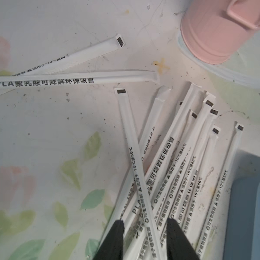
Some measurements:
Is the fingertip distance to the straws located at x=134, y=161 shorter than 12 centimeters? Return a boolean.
true
